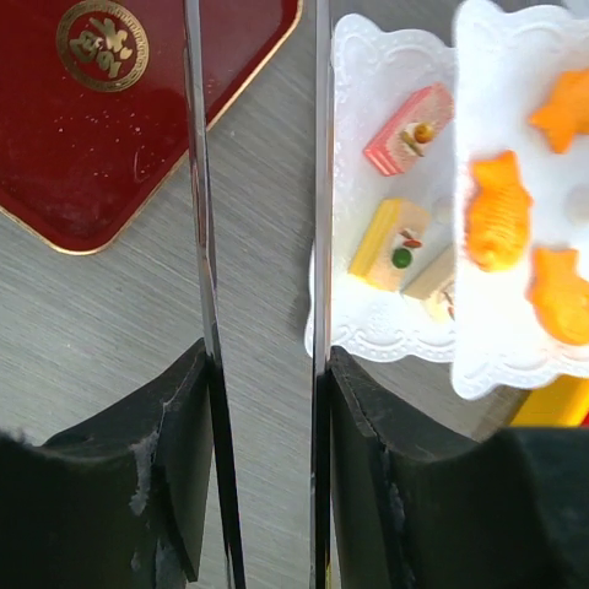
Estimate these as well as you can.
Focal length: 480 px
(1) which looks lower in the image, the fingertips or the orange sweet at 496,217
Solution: The fingertips are lower in the image.
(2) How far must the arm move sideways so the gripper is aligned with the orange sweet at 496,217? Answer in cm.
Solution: Should be 11.1 centimeters to the right.
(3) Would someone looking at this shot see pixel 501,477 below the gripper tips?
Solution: Yes.
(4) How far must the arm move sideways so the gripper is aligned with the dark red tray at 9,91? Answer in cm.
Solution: Should be 16.3 centimeters to the left.
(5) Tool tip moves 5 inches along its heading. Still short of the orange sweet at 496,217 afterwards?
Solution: No
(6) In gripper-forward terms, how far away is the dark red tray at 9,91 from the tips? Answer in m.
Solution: About 0.199 meters, forward only.
